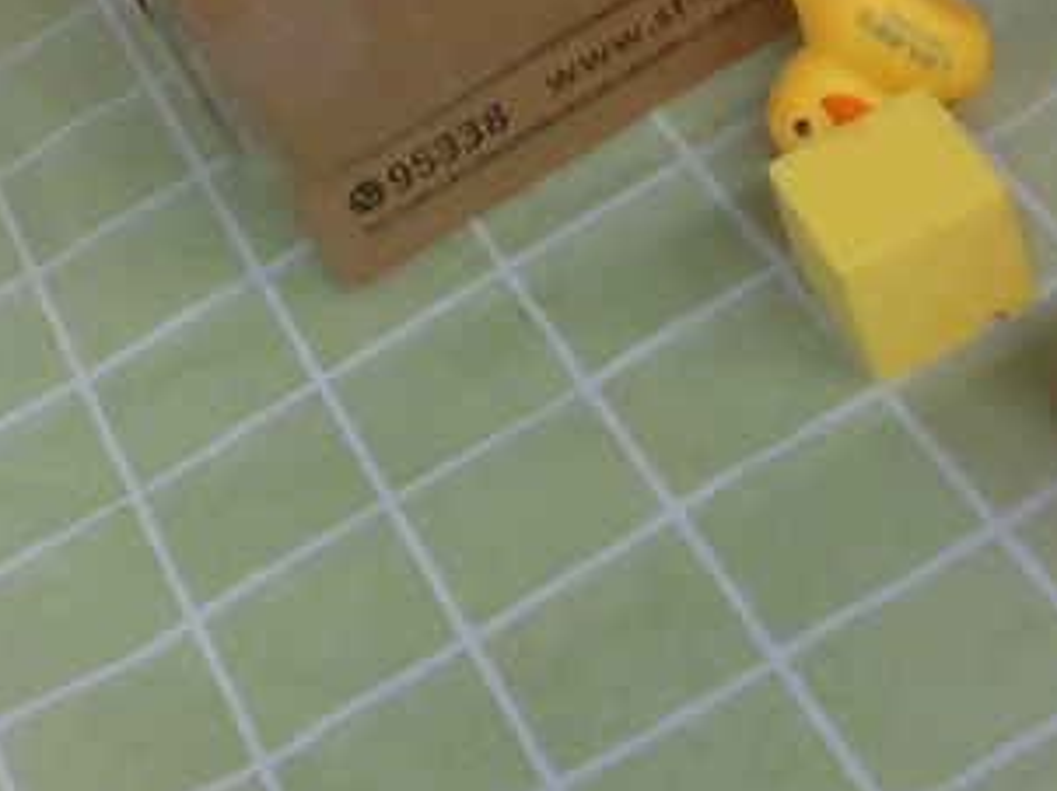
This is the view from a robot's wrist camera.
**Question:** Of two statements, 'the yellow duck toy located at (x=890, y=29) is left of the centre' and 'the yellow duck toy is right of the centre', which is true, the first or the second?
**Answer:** The second.

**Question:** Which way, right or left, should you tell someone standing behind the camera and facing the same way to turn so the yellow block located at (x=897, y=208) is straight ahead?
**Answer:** Right.

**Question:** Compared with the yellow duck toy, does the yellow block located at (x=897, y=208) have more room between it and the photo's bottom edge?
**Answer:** No.

